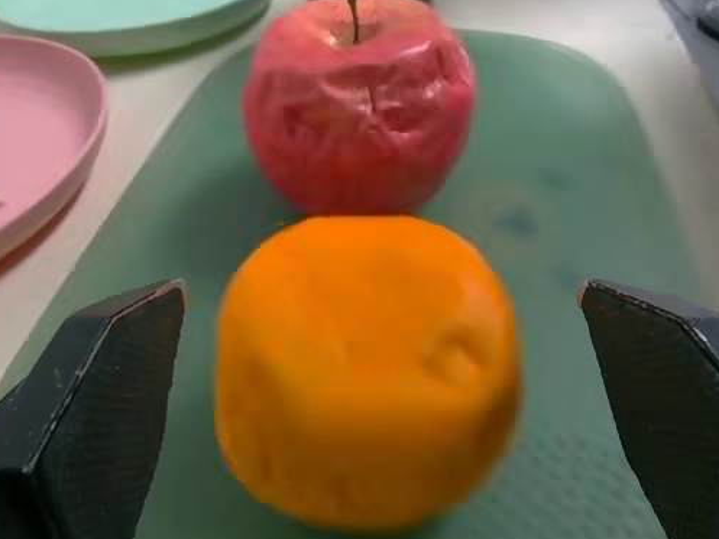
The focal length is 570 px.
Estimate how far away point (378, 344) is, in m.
0.104
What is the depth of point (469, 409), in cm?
10.2
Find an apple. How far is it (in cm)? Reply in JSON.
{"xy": [360, 90], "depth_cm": 16.5}
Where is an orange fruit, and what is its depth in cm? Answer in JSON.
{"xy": [369, 382], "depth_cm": 10.1}
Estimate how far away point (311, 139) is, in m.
0.171
